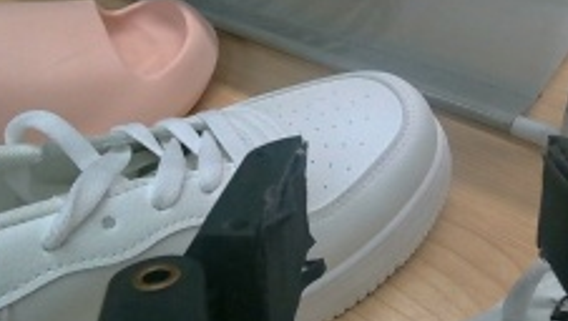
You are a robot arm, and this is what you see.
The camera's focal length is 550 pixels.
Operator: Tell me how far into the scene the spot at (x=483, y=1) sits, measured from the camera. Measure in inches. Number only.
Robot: 14.2
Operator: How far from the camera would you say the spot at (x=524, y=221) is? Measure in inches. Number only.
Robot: 9.3
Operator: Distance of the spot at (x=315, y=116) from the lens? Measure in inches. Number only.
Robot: 8.9
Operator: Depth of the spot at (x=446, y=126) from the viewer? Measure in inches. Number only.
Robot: 11.4
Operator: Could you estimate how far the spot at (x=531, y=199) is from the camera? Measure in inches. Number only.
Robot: 9.6
